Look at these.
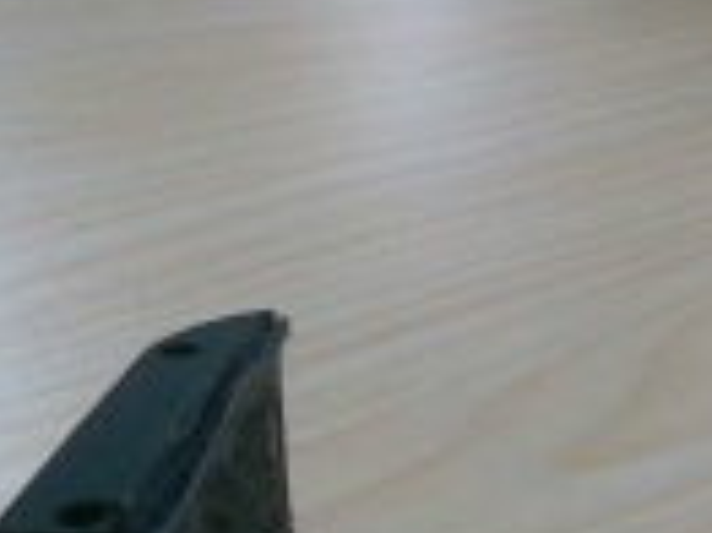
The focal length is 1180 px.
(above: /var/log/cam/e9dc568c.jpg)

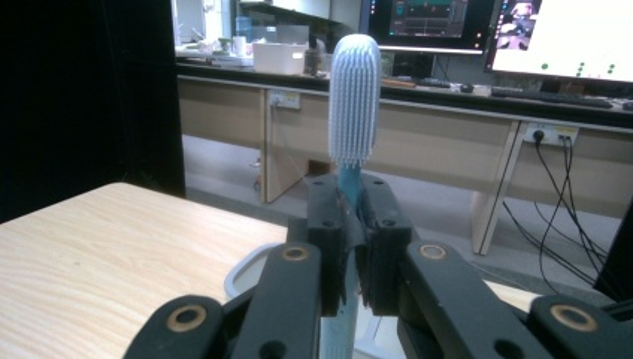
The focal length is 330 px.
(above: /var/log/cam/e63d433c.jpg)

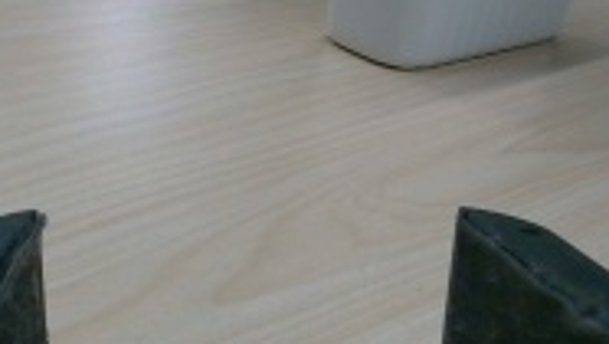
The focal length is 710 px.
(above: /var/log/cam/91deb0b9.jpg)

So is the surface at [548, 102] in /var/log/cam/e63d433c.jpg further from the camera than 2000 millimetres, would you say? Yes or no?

No.

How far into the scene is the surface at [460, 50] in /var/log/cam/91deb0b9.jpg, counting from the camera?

Roughly 392 millimetres.

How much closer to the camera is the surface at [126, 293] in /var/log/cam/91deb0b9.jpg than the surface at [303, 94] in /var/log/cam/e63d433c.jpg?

1397 millimetres.

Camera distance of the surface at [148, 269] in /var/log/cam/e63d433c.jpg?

Roughly 411 millimetres.

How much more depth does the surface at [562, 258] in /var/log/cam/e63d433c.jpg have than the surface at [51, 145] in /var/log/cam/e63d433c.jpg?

Roughly 340 millimetres.

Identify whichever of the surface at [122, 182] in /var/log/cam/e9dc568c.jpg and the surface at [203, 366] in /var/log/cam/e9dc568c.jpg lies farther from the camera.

The surface at [122, 182] in /var/log/cam/e9dc568c.jpg.

